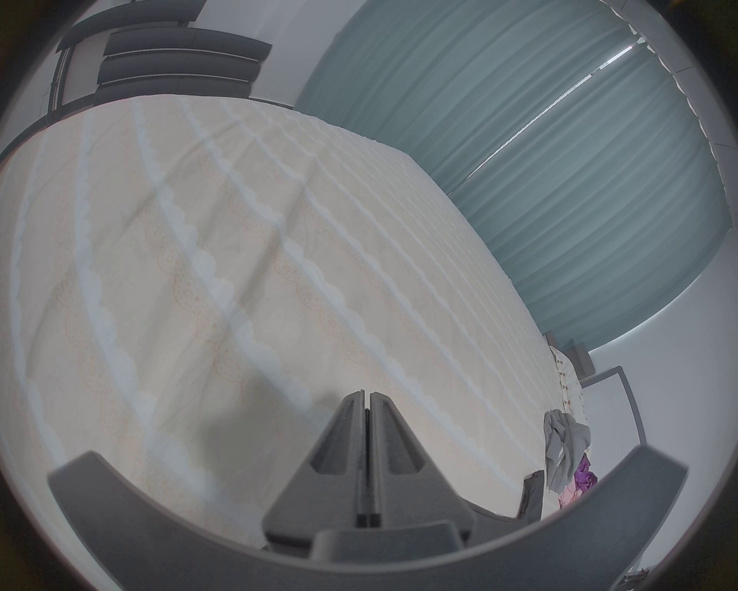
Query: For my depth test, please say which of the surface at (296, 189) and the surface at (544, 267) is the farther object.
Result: surface at (544, 267)
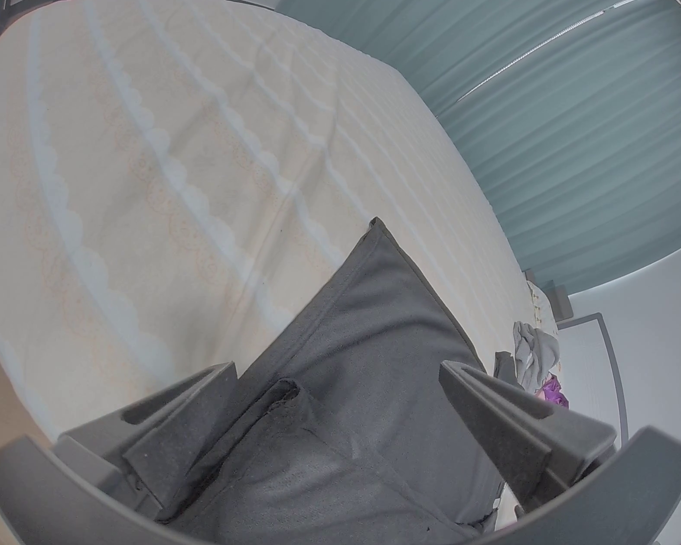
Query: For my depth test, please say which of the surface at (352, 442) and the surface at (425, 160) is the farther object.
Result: surface at (425, 160)
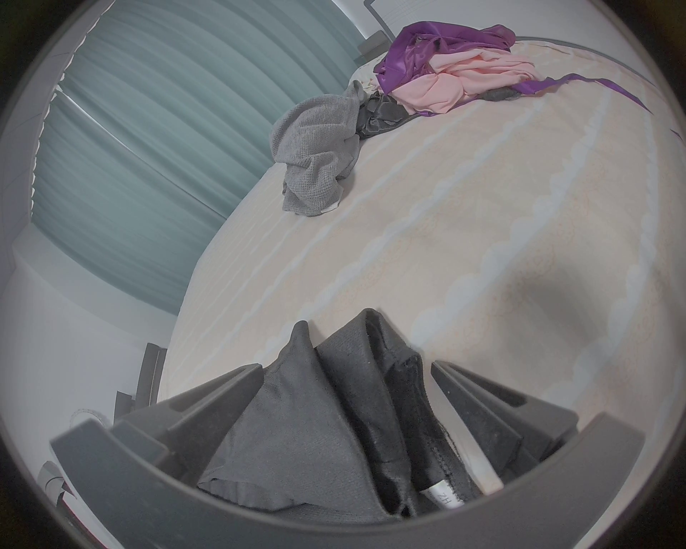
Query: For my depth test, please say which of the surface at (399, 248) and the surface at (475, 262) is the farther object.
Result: surface at (399, 248)
